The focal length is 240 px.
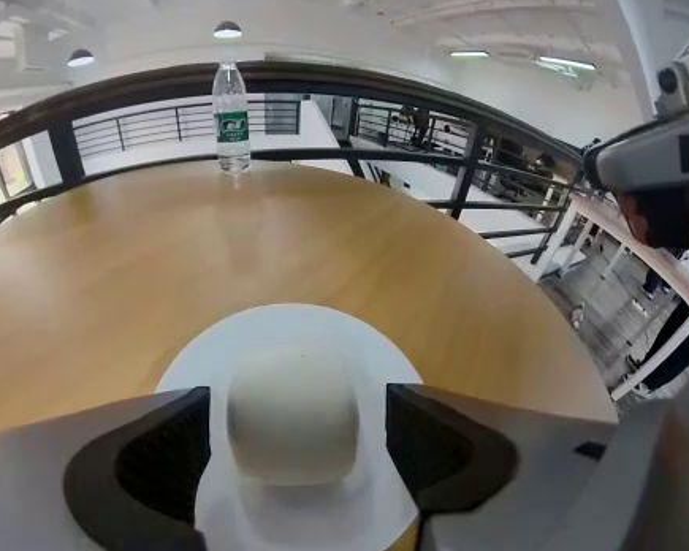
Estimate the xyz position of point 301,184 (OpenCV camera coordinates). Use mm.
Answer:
(-72, -162, 399)

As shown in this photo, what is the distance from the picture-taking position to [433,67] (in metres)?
5.353

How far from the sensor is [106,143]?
3327mm

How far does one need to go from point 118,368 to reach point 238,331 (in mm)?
89

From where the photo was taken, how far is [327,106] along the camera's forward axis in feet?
17.834

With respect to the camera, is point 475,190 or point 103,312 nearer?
point 103,312

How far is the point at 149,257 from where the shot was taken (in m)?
0.195

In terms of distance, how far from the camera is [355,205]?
35.3cm

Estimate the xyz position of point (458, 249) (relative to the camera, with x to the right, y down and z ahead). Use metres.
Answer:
(0.143, -0.032, 0.292)

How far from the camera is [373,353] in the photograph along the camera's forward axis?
6.01 inches

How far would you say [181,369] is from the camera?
115 millimetres

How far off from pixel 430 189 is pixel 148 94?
14.382 ft

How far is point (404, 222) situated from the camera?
0.327 meters

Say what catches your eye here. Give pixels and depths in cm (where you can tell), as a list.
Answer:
- plate (293, 330): 15.7 cm
- pale bun (296, 399)

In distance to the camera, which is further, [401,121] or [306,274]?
[401,121]

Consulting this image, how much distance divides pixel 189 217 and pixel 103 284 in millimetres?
143

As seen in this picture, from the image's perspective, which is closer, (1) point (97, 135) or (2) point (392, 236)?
(2) point (392, 236)

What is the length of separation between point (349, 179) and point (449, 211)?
0.707m
